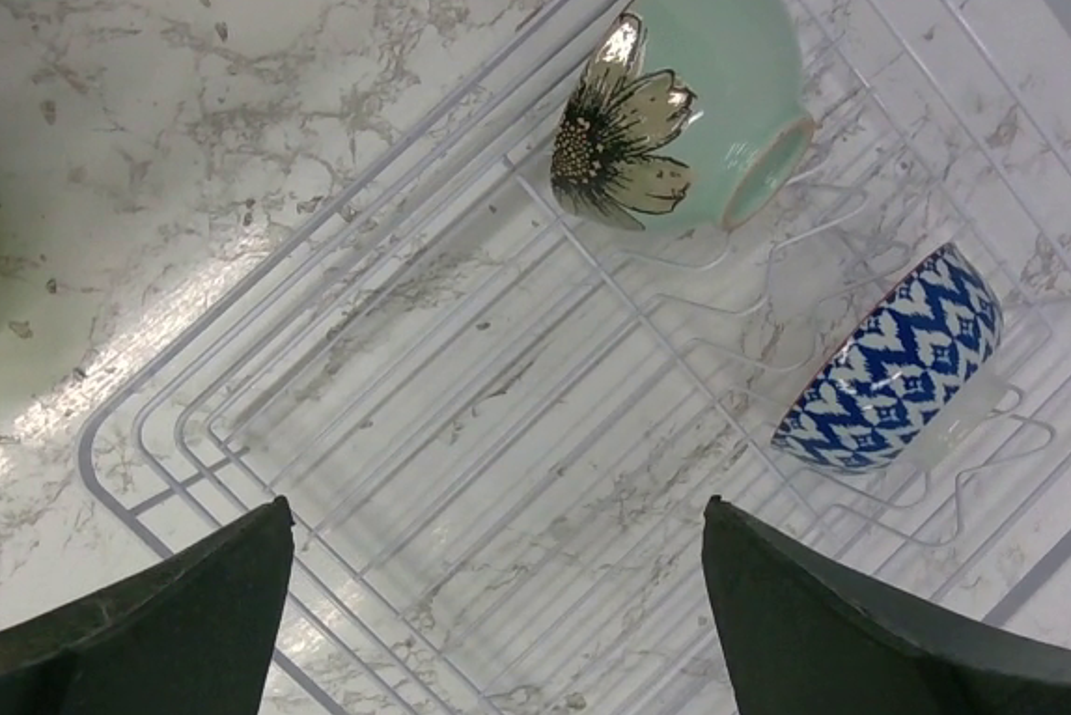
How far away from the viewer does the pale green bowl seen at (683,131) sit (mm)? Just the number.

261

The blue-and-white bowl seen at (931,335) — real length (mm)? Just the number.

100

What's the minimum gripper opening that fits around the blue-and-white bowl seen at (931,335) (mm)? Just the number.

46

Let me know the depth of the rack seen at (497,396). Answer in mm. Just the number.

380

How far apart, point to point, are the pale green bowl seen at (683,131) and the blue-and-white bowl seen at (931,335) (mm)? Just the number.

123

